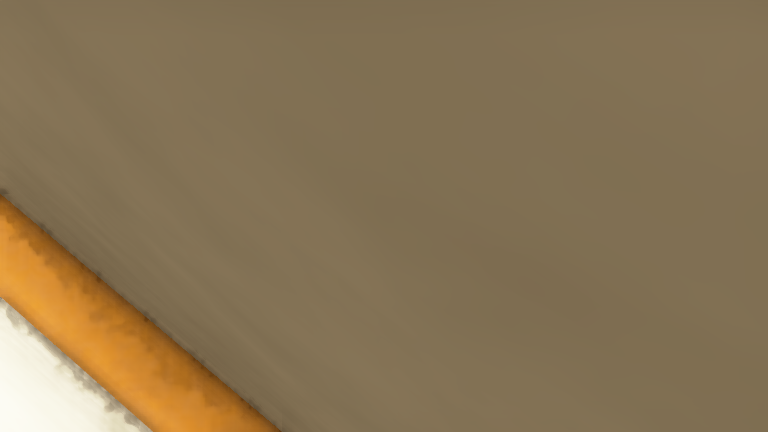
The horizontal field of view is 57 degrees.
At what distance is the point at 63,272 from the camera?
6.361ft

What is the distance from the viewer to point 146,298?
1475 millimetres

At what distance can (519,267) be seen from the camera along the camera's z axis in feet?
0.916

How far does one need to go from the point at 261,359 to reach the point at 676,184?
88.1cm

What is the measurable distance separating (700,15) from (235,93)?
23.4 centimetres

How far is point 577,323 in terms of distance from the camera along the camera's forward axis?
0.928 ft

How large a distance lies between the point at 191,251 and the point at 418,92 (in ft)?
1.766

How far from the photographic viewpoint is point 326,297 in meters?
0.509

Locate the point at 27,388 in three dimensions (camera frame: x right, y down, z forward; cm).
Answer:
(-36.4, 17.6, 72.5)

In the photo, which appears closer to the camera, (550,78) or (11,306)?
(550,78)

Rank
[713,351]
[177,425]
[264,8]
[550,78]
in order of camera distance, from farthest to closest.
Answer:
1. [177,425]
2. [264,8]
3. [713,351]
4. [550,78]

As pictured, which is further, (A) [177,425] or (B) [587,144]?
(A) [177,425]

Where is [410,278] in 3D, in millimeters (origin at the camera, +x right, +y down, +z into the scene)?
(14, 32, 368)

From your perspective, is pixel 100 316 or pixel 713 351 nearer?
pixel 713 351

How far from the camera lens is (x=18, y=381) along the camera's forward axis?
719mm

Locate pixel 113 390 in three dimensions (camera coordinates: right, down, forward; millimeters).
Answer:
(-695, 448, 1825)

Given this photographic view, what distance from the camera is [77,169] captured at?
2.640 ft

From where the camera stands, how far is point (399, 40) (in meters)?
0.218

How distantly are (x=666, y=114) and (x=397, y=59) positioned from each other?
0.290 feet

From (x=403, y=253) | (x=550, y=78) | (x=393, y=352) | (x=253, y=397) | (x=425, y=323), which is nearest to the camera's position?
(x=550, y=78)

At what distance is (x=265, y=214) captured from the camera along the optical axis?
0.452 m

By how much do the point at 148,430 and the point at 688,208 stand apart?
5.610 feet

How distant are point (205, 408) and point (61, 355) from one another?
37.6cm
